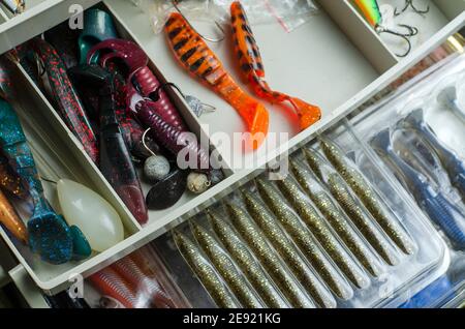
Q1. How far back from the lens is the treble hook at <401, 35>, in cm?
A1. 57.8 cm

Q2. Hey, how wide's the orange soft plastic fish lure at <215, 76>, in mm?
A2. 13 mm

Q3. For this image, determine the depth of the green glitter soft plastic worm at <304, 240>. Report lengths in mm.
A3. 551 mm

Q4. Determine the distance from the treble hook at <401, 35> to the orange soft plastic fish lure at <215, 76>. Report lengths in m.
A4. 0.107 m

